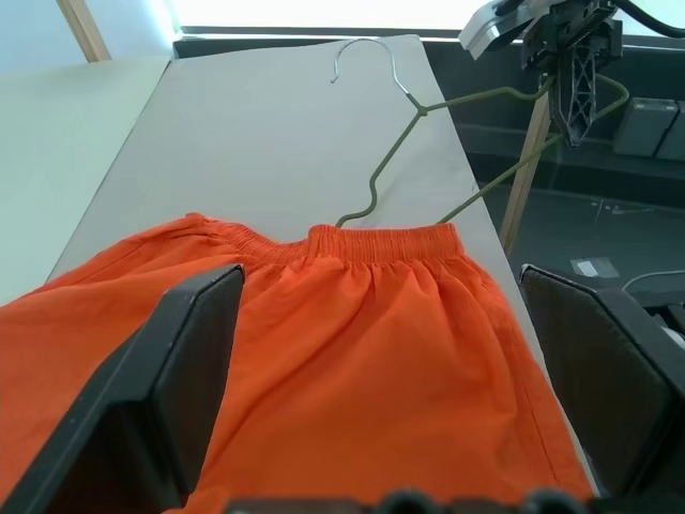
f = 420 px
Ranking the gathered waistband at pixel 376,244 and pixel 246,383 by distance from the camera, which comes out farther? the gathered waistband at pixel 376,244
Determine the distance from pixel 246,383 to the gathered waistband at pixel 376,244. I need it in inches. 5.4 in
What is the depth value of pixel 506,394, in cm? 23.0 cm
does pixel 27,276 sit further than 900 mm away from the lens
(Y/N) N
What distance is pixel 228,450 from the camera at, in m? 0.228 m
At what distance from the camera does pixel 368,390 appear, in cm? 24.1 cm
